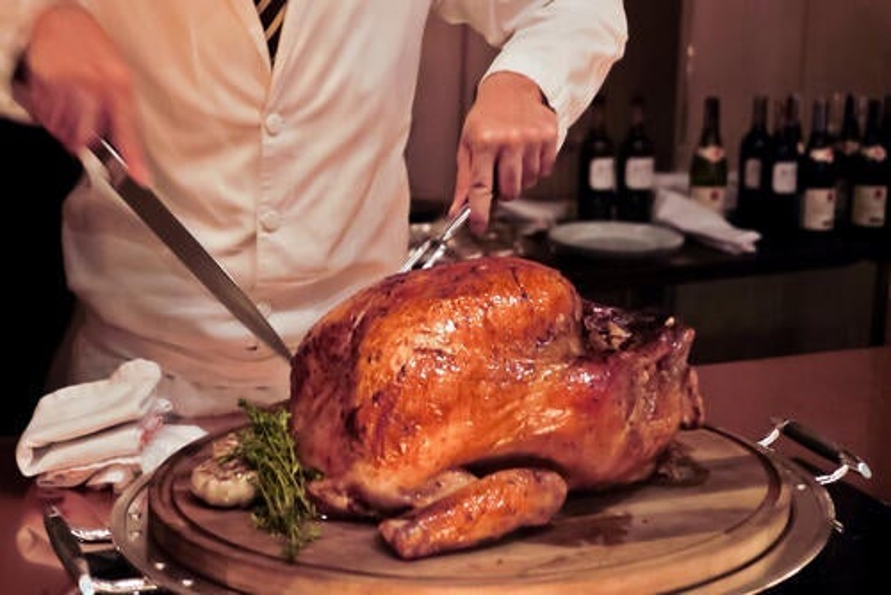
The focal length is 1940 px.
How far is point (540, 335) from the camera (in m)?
1.81
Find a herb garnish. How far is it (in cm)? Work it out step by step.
Position in the image: (278, 478)
Edge pixels: (257, 407), (296, 556)
Apparent size = sqrt((296 - 257)^2 + (556 - 407)^2) = 154 px
Actual size: about 13.9 cm
Distance from the camera = focal length * actual size / apparent size = 1940 * 13.9 / 154 = 175.1 cm
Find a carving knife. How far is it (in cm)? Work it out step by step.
Position in the image: (193, 253)
Edge pixels: (97, 148), (289, 362)
Apparent size = sqrt((289 - 97)^2 + (362 - 148)^2) = 288 px
Actual size: about 27.6 cm
Distance from the camera = focal length * actual size / apparent size = 1940 * 27.6 / 288 = 185.9 cm
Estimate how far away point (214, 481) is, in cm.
175.2
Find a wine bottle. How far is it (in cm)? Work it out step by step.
Position in the image: (847, 159)
Edge pixels: (840, 228), (852, 95)
Apparent size = sqrt((852 - 840)^2 + (228 - 95)^2) = 134 px
Actual size: about 30.1 cm
Distance from the camera = focal length * actual size / apparent size = 1940 * 30.1 / 134 = 435.8 cm
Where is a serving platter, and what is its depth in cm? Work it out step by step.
Position in the image: (615, 239)
Edge pixels: (547, 236), (683, 241)
Apparent size = sqrt((683 - 547)^2 + (241 - 236)^2) = 136 px
Actual size: about 26.9 cm
Distance from the camera = focal length * actual size / apparent size = 1940 * 26.9 / 136 = 383.7 cm
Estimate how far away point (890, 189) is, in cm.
423.6
